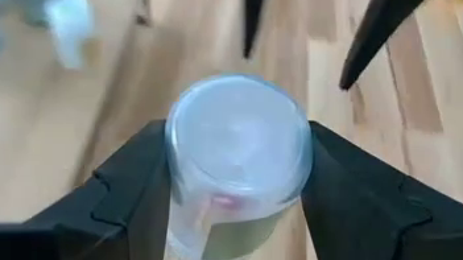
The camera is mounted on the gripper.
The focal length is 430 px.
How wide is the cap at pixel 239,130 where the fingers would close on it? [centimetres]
3.2 cm.
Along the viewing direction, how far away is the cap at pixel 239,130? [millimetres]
96 mm.
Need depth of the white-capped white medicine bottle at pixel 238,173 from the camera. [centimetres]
9.0 cm.
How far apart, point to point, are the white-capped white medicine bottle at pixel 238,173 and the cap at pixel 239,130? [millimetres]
11 mm.
